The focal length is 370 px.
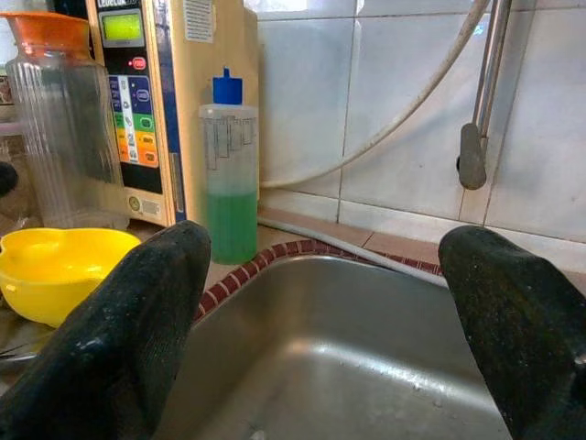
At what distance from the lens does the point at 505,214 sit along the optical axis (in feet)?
1.447

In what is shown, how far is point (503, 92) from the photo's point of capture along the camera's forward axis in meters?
0.403

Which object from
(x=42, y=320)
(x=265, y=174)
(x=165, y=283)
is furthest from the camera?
(x=265, y=174)

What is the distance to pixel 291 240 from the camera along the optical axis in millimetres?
489

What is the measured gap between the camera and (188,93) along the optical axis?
379 millimetres

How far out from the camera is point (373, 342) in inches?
18.44

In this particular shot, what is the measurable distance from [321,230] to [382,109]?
0.178m

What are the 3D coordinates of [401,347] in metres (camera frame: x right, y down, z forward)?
(0.133, 0.163, 0.453)

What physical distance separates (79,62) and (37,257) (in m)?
0.204

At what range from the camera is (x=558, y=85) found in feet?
1.262

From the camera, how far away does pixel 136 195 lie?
45.4 cm

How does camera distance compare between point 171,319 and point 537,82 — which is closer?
point 171,319

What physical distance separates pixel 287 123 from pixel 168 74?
7.77 inches

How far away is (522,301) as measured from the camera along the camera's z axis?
6.7 centimetres

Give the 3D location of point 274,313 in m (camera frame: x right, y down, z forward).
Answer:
(-0.024, 0.121, 0.455)

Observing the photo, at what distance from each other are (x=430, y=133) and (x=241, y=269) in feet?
0.917

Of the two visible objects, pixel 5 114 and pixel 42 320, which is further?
pixel 5 114

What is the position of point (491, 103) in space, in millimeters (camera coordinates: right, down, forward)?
(211, -119, 392)

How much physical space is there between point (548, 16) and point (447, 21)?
9.5 centimetres

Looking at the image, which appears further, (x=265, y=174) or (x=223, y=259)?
(x=265, y=174)

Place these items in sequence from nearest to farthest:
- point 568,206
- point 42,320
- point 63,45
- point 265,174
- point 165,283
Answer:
point 165,283, point 42,320, point 63,45, point 568,206, point 265,174

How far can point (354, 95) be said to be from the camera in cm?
48.0

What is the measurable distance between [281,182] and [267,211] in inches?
1.93
